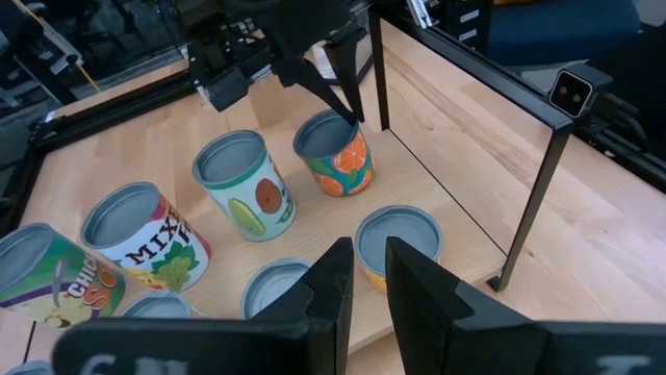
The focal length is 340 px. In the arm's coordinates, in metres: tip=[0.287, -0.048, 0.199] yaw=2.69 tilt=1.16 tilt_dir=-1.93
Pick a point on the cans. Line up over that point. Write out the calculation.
Cans: at (245, 182)
Where the gripper would land: below the image
Offset right in the image ≈ -0.100 m
Offset up in the image ≈ 0.130 m
Image right, in the arm's axes = (cos(yaw), sin(yaw)) = (cos(2.69), sin(2.69)) = (-0.900, 0.436)
Image up, in the arm's axes = (-sin(yaw), cos(yaw)) = (-0.436, -0.900)
Move = offset right · image right + offset up · image up = -0.100 · (-0.900, 0.436) + 0.130 · (-0.436, -0.900) = (0.033, -0.161) m
Target = tip + move = (0.287, -0.048) + (0.033, -0.161) = (0.320, -0.209) m
Length of the move = √(0.033² + (-0.161)²) = 0.164 m
Lined up before moving (within 0.02 m)? 0.164 ≥ 0.02, so no
